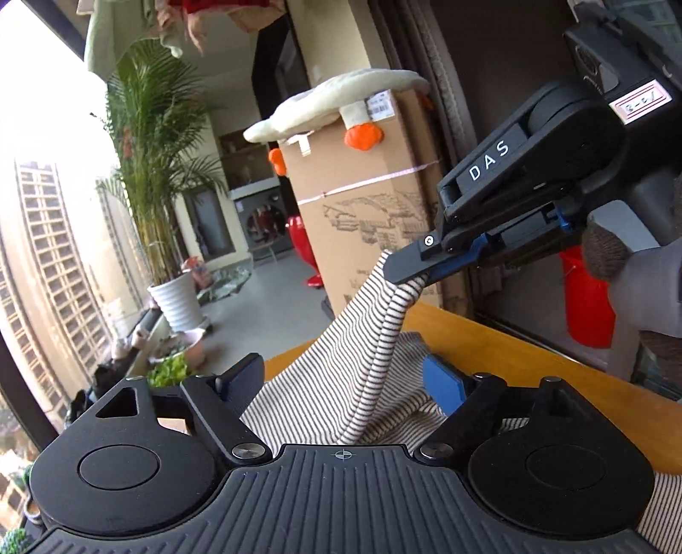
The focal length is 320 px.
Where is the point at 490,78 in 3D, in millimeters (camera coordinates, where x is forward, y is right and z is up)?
(1646, 994, 1356)

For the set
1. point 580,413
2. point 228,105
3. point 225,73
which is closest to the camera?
point 580,413

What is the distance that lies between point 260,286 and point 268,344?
121.8cm

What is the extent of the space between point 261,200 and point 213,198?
2.138ft

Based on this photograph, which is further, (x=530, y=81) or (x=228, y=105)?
(x=228, y=105)

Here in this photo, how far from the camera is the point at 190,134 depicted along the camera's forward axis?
1.907 meters

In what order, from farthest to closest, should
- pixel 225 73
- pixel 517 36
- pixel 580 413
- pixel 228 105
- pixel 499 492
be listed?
1. pixel 228 105
2. pixel 225 73
3. pixel 517 36
4. pixel 580 413
5. pixel 499 492

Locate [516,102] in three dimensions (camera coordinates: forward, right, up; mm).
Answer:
(1751, 1239, 1269)

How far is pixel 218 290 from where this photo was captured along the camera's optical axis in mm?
3061

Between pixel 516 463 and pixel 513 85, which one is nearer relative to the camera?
pixel 516 463

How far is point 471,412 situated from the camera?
77 mm

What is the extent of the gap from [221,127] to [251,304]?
2.706 m

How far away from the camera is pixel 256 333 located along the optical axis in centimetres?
192.6

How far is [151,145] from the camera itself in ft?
6.019

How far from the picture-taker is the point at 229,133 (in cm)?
377.5

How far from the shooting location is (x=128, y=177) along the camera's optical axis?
1.969 m

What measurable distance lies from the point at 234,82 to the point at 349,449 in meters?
4.201

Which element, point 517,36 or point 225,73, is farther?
point 225,73

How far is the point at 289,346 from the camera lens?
167.5 centimetres

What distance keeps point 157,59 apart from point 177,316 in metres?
1.739

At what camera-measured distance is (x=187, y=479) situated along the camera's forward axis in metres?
0.047

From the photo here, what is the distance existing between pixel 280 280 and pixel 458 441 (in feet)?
9.409

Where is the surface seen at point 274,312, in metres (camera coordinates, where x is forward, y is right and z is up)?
(2.180, -0.467, -0.216)
